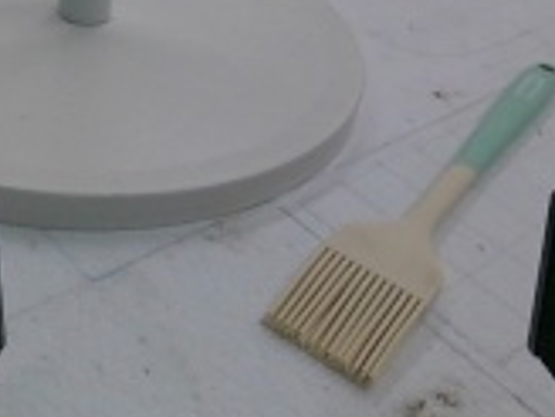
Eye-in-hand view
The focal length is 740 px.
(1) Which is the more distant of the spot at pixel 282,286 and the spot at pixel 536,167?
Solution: The spot at pixel 536,167.
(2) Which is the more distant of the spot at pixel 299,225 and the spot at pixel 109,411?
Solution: The spot at pixel 299,225.
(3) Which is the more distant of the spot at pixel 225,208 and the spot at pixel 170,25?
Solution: The spot at pixel 170,25.
